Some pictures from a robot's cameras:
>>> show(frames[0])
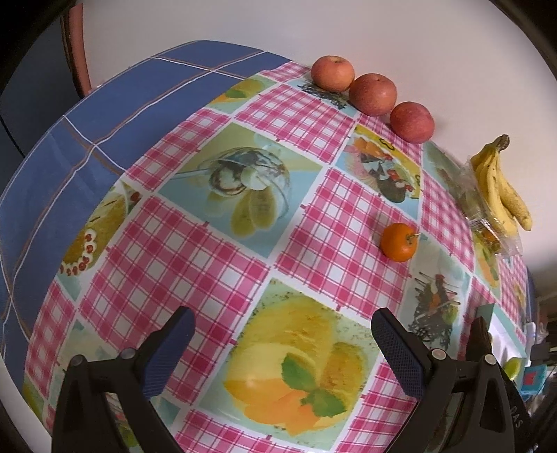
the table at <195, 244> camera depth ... 152 mm
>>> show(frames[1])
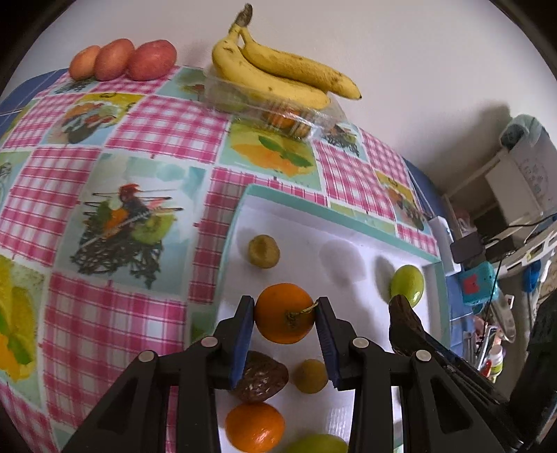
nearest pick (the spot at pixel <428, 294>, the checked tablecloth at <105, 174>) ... the checked tablecloth at <105, 174>
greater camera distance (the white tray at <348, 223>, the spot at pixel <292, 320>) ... the white tray at <348, 223>
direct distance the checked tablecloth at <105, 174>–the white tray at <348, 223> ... 235 mm
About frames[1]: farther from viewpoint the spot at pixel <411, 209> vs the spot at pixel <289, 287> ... the spot at pixel <411, 209>
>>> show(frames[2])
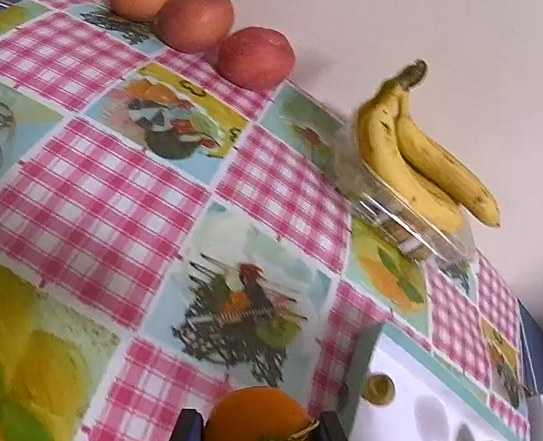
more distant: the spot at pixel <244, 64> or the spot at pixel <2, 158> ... the spot at pixel <244, 64>
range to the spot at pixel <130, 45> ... 346 mm
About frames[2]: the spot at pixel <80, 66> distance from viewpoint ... 288 mm
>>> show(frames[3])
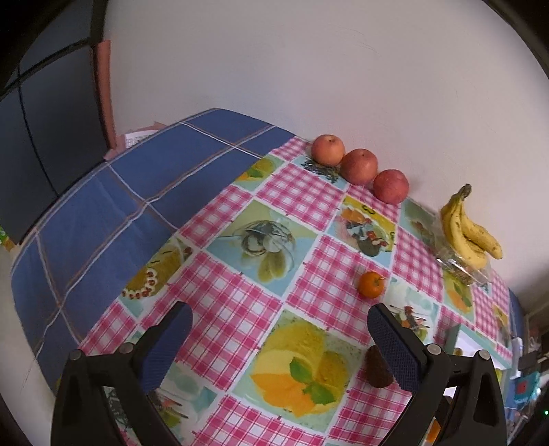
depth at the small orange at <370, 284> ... 244 mm
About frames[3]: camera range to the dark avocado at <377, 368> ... 185 mm
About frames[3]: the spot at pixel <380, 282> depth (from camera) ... 244 mm
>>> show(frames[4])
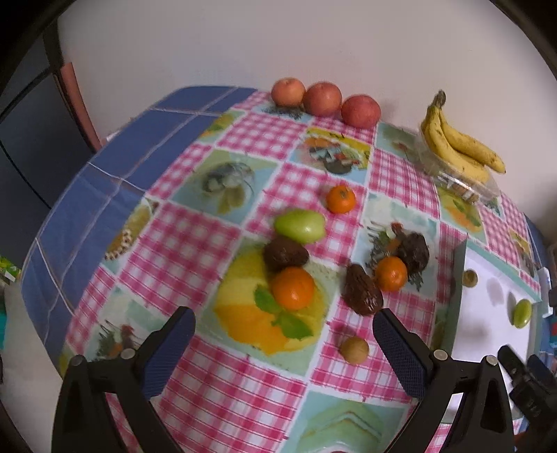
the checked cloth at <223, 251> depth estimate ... 225 mm
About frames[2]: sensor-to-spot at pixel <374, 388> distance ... 253 mm
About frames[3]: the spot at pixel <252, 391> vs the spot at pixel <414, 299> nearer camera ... the spot at pixel <252, 391>
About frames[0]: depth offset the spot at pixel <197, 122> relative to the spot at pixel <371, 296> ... 27 mm
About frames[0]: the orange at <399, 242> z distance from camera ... 164 mm
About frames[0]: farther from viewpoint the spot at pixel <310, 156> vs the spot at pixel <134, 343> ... the spot at pixel <310, 156>
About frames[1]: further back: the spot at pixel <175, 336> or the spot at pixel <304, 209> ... the spot at pixel <304, 209>
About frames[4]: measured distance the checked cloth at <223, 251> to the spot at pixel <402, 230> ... 221 mm
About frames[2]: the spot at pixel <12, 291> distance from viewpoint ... 174 mm
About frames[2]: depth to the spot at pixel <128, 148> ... 270 mm
